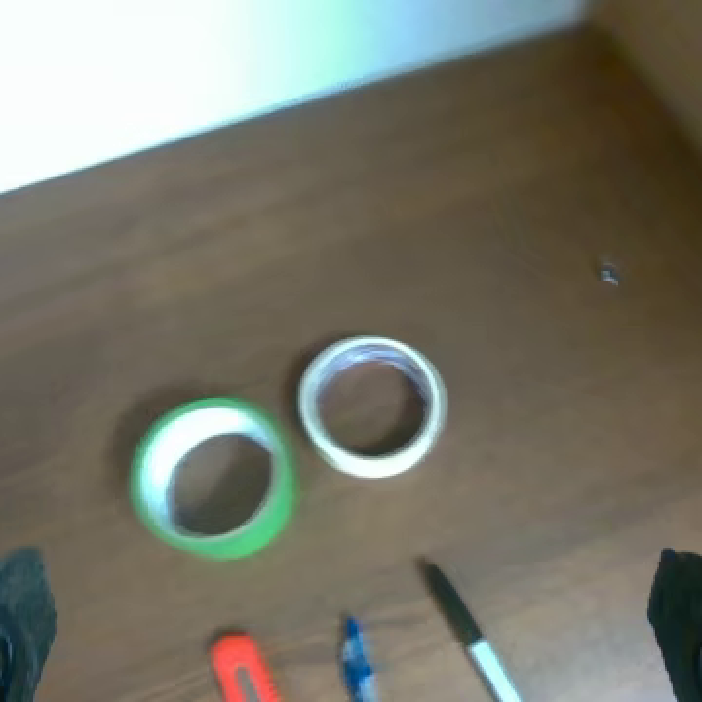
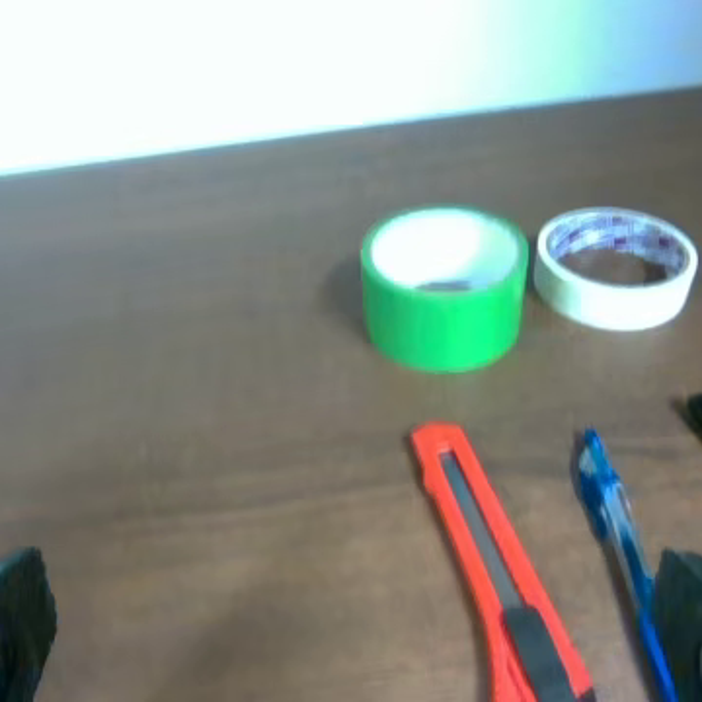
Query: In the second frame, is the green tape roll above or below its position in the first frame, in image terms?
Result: above
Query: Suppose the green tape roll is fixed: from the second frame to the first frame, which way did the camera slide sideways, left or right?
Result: right
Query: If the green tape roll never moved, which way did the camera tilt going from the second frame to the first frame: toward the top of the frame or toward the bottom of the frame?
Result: toward the top of the frame
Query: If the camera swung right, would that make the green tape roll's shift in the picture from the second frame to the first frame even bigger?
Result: yes
